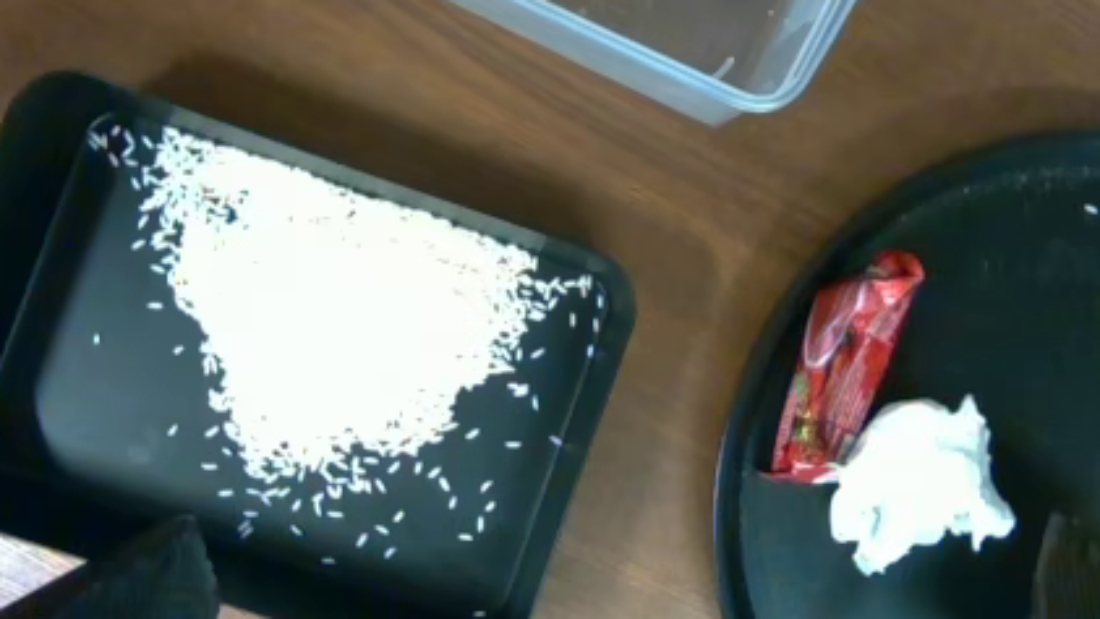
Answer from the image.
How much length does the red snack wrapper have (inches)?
It comes to about 4.3 inches.
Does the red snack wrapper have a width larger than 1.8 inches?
No.
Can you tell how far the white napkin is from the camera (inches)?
14.6 inches from the camera.
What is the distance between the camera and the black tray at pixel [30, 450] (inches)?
Depth: 14.6 inches.
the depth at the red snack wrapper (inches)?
14.5 inches or so.
